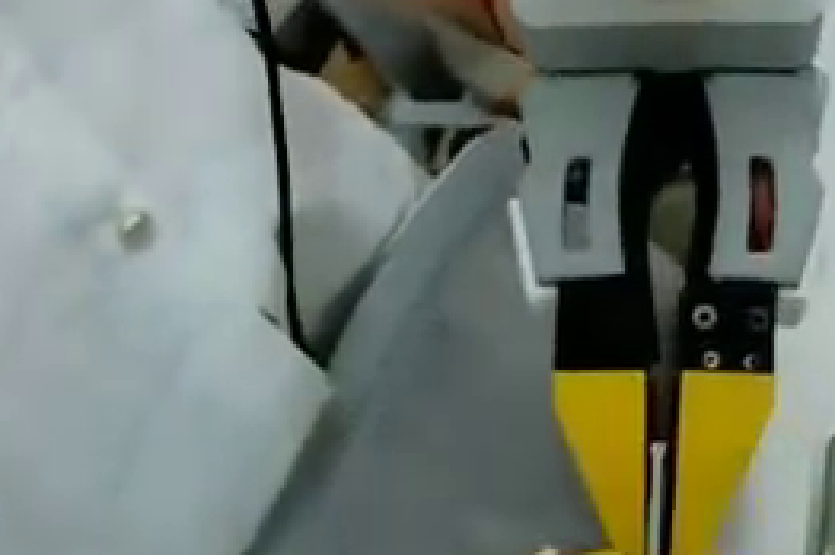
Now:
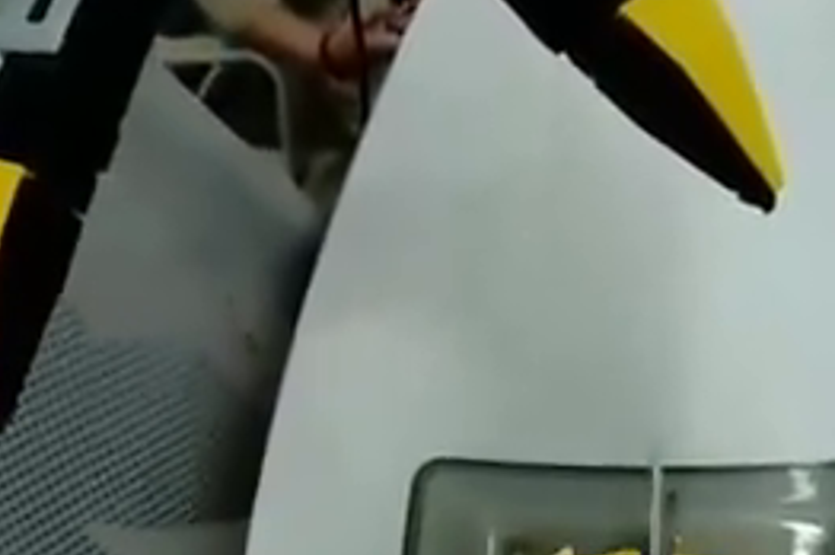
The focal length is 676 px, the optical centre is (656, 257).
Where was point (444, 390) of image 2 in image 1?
[802, 400]
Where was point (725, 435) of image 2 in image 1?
out of view
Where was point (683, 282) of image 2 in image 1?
out of view
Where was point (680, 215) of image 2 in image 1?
out of view
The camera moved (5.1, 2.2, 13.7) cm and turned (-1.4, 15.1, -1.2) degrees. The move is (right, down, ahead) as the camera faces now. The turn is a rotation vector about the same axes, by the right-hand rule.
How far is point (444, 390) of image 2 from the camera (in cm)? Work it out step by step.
In image 1: (802, 400)
Lens distortion: too large to triangulate
Estimated depth: about 20.8 cm
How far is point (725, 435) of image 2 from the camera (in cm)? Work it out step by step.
In image 1: out of view, so can't triangulate
Estimated depth: about 19.4 cm
